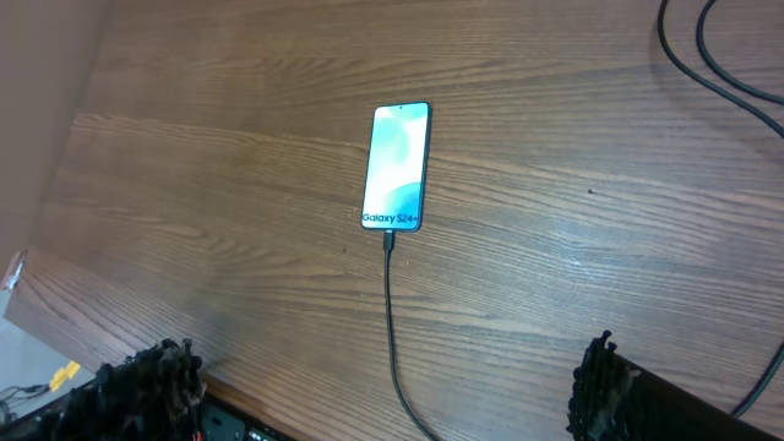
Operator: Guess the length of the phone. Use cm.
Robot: 15.8 cm
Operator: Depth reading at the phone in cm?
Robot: 49.0 cm
